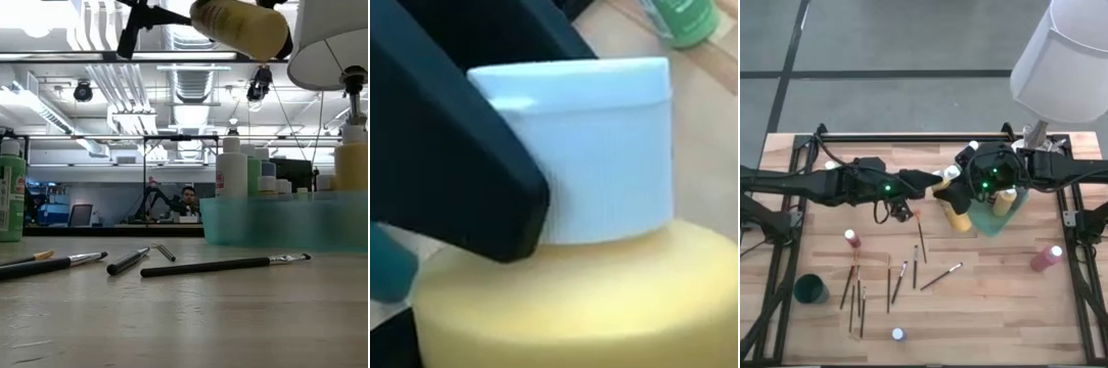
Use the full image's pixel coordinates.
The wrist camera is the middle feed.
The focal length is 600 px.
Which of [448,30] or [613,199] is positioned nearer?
[613,199]

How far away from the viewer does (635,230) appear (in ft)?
0.26

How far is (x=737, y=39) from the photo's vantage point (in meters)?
0.48

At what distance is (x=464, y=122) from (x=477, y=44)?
47mm

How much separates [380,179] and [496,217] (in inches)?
0.65

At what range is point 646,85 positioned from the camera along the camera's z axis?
0.08 meters

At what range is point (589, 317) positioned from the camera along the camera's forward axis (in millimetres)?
69

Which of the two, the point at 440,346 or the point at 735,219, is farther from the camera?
the point at 735,219

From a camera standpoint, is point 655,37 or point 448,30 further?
point 655,37

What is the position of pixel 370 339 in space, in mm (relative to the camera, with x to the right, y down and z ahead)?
(-26, 22, 82)

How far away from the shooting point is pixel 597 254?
0.253 feet

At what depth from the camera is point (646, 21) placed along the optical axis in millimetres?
543

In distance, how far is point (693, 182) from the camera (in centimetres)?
44.3

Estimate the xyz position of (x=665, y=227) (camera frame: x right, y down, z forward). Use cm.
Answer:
(1.6, 0.6, 8.5)

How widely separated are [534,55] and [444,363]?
0.05 m

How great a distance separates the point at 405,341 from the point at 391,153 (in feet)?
0.09

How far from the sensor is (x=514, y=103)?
0.241ft

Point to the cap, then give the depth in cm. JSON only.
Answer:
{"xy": [580, 153], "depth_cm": 7.5}
